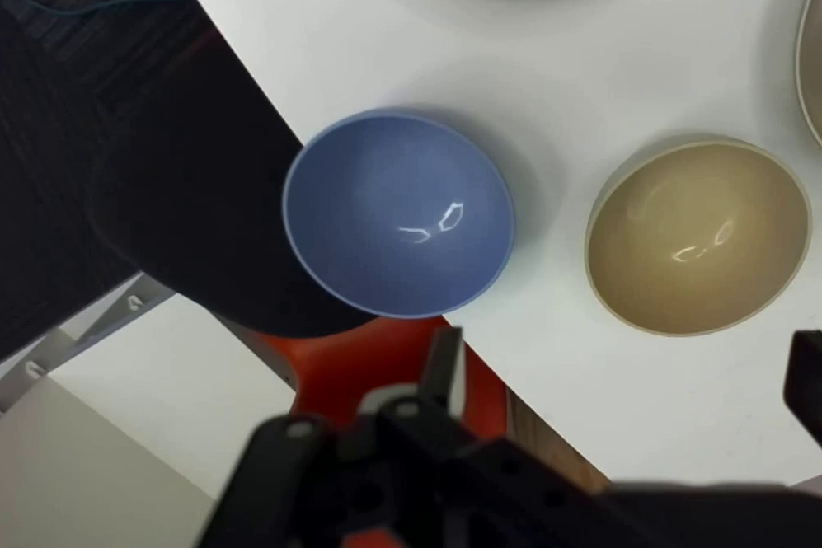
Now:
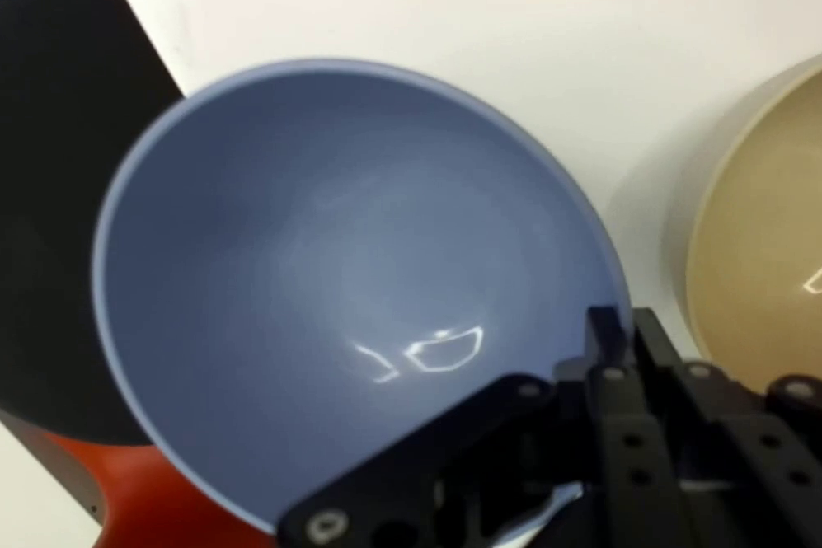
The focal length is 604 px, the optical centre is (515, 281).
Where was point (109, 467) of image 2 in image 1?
[294, 353]
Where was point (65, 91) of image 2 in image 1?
[229, 107]
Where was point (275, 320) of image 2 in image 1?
[386, 290]
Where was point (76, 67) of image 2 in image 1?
[233, 90]
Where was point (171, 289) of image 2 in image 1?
[340, 286]
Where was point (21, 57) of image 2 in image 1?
[199, 88]
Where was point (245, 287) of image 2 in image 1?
[370, 277]
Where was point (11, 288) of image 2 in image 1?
[216, 239]
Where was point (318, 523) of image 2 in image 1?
on the gripper
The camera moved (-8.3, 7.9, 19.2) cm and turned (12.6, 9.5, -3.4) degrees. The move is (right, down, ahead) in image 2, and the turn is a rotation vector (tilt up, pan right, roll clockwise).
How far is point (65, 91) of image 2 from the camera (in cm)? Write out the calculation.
Match in image 1: (229, 107)
Lens distortion: small
Without the rotation = (229, 107) rotated by (-12.6, -9.5, 3.4) degrees = (119, 214)
Shift in y = 214 − 91 = 123 px
Pixels from centre = 214 − 281 = -67 px
Depth = (focal length × move down − pixels from centre × move ahead) ÷ shift = (604 × 7.9 − (-67) × 19.2) ÷ 123 = (4771.6 − (-1286.4)) ÷ 123 = 6058 ÷ 123 = 49.3 cm
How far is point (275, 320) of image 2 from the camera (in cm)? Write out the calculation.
Match in image 1: (386, 290)
Lens distortion: small
Without the rotation = (386, 290) rotated by (-12.6, -9.5, 3.4) degrees = (266, 418)
Shift in y = 418 − 320 = 98 px
Pixels from centre = 418 − 281 = 137 px
Depth = (focal length × move down − pixels from centre × move ahead) ÷ shift = (604 × 7.9 − 137 × 19.2) ÷ 98 = (4771.6 − 2630.4) ÷ 98 = 2141.2 ÷ 98 = 21.8 cm
